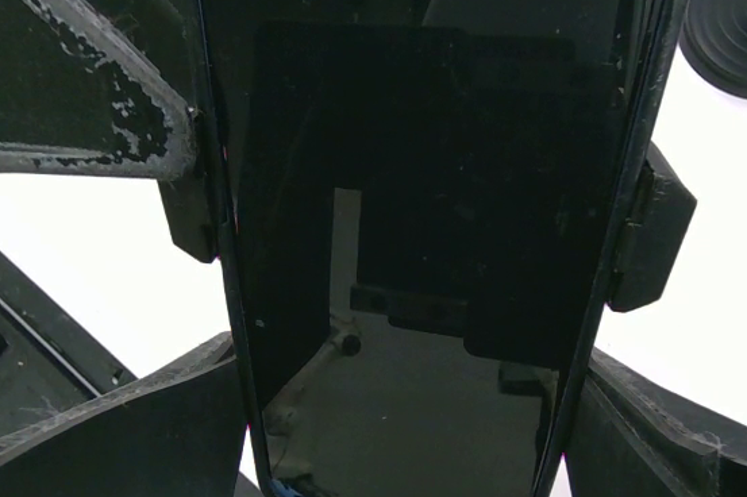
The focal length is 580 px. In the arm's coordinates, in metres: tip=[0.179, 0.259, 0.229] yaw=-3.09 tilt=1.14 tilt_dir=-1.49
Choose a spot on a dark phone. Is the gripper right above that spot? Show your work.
Dark phone: pixel (436, 83)
Going straight down, the gripper lands at: (404, 351)
Gap right in the picture ≈ 0.011 m
Gap up in the picture ≈ 0.030 m
Picture right, in the arm's axes = (cos(yaw), sin(yaw)) = (cos(-3.09), sin(-3.09)) = (-0.999, -0.052)
Picture up, in the arm's axes = (-sin(yaw), cos(yaw)) = (0.052, -0.999)
Move = gap right * picture right + gap up * picture up = 0.011 * (-0.999, -0.052) + 0.030 * (0.052, -0.999) = (-0.009, -0.031) m
New position = tip + move = (0.179, 0.259) + (-0.009, -0.031) = (0.170, 0.228) m
Distance to move = sqrt((-0.009)^2 + (-0.031)^2) = 0.032 m
Lined up (within 0.02 m)? 0.032 >= 0.02, so no
